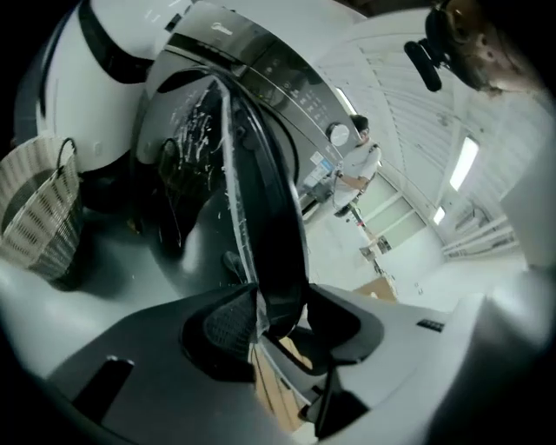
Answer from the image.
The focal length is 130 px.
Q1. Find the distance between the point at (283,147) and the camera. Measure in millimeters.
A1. 339

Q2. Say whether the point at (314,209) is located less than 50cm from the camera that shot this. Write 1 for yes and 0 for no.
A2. 0

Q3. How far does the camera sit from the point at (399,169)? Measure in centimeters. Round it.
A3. 340

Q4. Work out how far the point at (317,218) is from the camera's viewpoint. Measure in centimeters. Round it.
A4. 140

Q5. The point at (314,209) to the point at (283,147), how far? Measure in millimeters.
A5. 1072

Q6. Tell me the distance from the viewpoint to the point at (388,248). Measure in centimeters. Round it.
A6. 387

